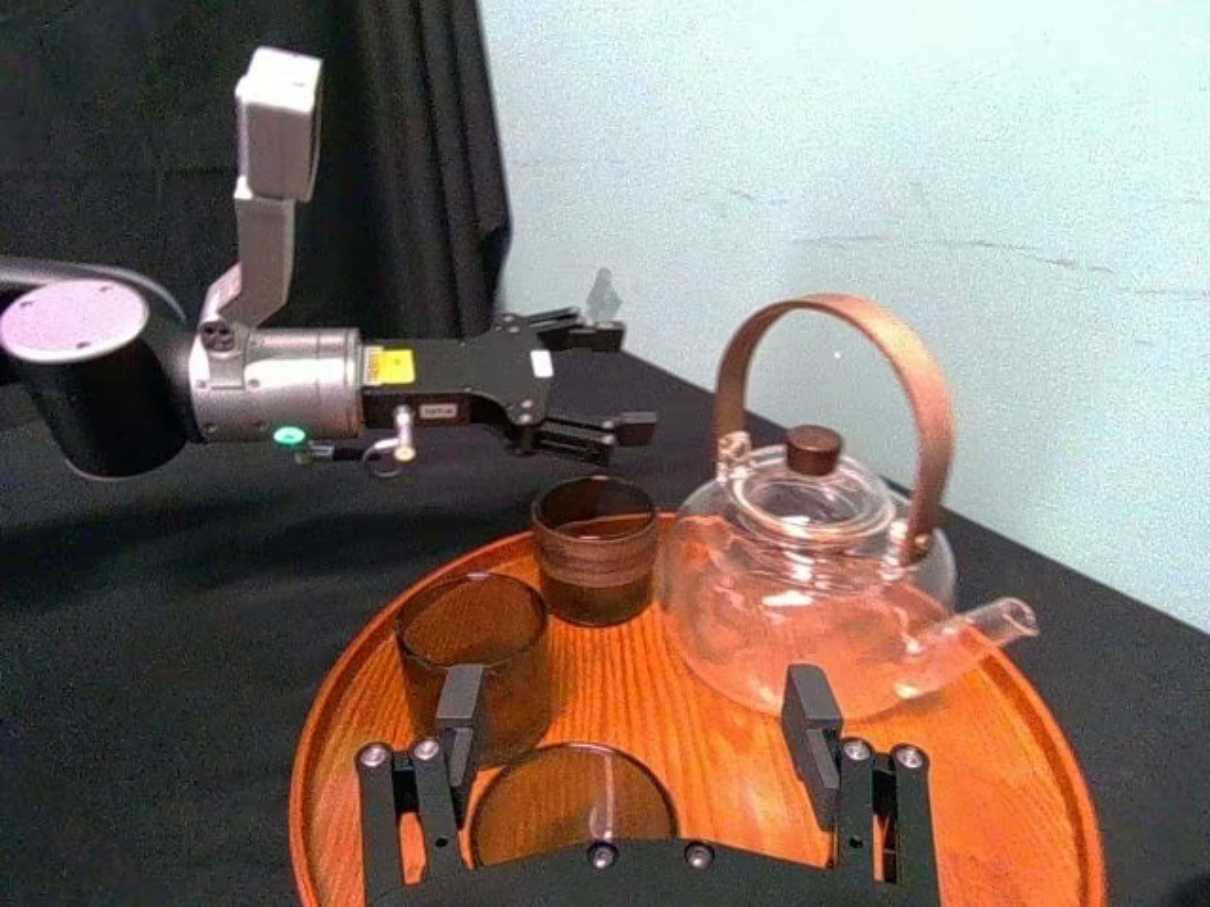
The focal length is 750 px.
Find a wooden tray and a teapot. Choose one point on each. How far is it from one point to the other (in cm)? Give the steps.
Wooden tray: at (1014, 822), depth ≈ 29.7 cm
Teapot: at (800, 562), depth ≈ 33.1 cm
Difference in the image plane ≈ 12.8 cm
Depth difference = 33.1 − 29.7 = 3.4 cm
Total distance = √(difference in the image plane² + depth difference²) = √(12.8² + 3.4²) = 13.2 cm
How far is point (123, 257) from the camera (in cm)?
85.0
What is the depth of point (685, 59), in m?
0.66
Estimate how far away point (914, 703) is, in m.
0.36
